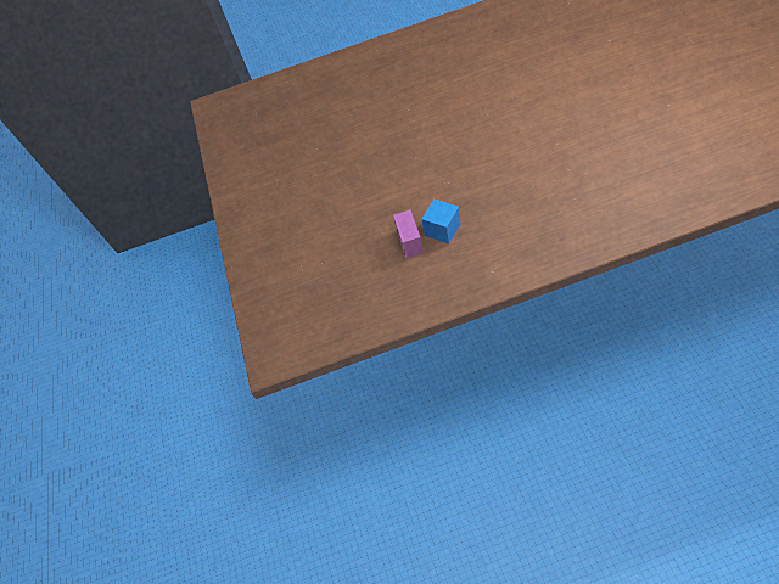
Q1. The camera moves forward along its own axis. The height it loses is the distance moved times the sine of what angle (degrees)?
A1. 56°

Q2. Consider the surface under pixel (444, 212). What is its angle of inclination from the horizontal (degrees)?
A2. 0°

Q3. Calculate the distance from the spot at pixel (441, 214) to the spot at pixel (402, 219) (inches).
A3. 2.8 in

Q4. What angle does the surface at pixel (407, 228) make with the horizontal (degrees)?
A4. 0°

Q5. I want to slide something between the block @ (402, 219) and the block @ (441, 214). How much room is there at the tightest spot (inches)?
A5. 0.5 in

